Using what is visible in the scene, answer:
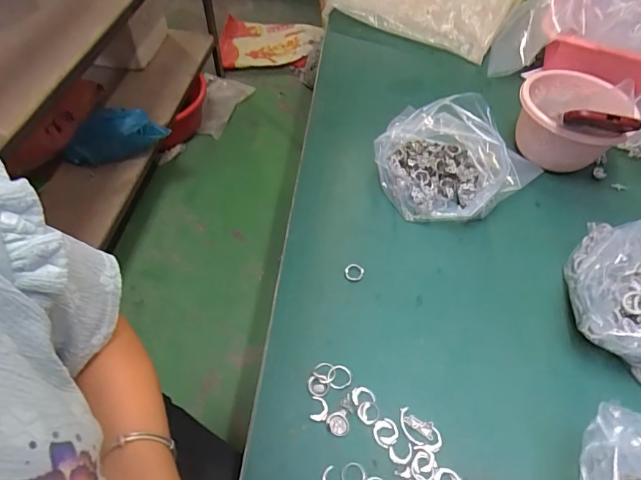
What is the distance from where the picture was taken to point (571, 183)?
586mm

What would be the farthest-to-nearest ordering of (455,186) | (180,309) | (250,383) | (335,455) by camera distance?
(180,309) > (250,383) > (455,186) > (335,455)

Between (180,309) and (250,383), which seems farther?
(180,309)

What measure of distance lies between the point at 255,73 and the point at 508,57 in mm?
1349

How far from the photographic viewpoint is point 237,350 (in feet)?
3.686

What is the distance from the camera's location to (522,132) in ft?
1.890

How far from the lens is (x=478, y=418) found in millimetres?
393

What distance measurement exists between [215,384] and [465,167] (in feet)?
2.774

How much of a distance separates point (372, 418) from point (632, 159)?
0.550 metres

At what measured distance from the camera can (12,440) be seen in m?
0.194

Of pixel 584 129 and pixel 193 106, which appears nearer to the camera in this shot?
pixel 584 129

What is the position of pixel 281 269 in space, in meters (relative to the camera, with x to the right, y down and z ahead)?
(-0.044, 0.033, 0.469)

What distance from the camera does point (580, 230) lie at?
0.535 m

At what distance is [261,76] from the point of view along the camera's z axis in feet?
6.049

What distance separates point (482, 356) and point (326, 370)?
6.43 inches

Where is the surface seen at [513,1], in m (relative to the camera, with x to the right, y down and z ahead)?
(0.342, -0.424, 0.743)

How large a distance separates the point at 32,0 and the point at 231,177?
2.369ft

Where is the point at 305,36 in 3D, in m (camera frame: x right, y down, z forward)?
(-0.067, -0.889, 1.819)

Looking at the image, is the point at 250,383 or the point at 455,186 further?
the point at 250,383

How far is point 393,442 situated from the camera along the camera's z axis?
37.1cm

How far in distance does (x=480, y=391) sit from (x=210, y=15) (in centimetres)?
181.3

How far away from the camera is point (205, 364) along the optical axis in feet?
3.621

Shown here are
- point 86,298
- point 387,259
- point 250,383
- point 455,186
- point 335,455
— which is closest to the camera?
point 86,298
